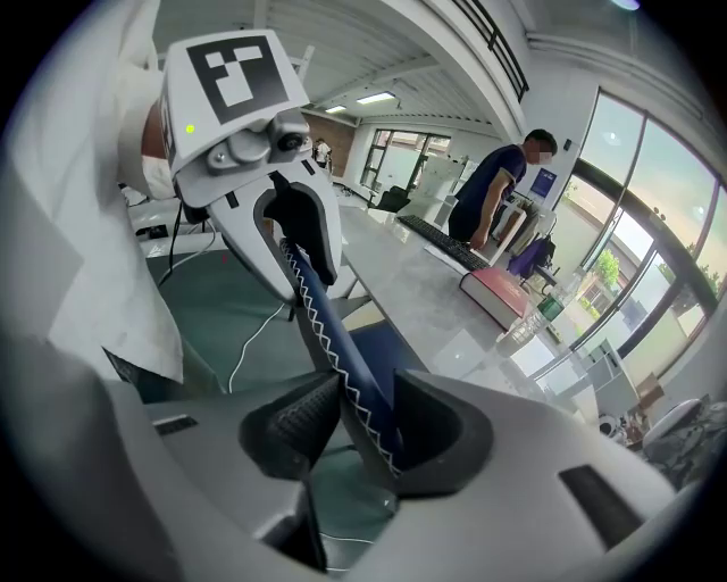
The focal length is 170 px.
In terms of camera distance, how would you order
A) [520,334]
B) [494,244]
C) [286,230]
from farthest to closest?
1. [494,244]
2. [520,334]
3. [286,230]

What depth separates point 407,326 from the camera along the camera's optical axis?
273mm

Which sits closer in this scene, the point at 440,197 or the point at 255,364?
the point at 255,364

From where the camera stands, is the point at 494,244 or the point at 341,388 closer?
the point at 341,388

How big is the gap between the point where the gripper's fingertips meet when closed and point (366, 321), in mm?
1048

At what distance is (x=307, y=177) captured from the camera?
0.417 feet

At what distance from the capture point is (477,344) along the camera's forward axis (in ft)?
0.945

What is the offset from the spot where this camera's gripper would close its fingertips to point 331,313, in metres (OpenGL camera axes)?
(-0.017, 0.034, -0.012)

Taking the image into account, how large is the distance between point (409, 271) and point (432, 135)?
17.042ft

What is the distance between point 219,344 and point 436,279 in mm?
1117

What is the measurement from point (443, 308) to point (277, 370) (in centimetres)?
87.8

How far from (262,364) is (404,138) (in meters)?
5.985

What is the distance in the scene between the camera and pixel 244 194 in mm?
94

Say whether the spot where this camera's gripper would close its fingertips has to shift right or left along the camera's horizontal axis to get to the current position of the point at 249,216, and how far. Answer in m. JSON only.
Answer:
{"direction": "left", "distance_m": 0.071}

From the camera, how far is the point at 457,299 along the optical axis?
0.387m

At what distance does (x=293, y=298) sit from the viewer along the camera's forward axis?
129 mm

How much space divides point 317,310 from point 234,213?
0.288ft

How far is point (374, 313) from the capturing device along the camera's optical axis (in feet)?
3.961

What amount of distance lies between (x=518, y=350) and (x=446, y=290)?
230mm

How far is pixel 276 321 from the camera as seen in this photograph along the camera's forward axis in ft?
3.357

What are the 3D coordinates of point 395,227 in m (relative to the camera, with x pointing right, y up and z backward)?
(0.125, 0.234, -0.664)

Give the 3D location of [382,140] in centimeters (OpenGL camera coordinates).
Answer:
(56.4, 473.6, -458.3)

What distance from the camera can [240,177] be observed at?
0.288 ft

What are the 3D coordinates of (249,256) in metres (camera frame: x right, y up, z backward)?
(-0.078, 0.020, -0.103)

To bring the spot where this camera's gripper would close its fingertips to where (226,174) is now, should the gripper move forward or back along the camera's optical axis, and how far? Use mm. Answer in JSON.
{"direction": "back", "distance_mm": 27}

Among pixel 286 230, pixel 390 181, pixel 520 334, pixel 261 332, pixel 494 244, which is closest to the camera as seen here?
pixel 286 230

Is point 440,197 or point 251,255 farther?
point 440,197
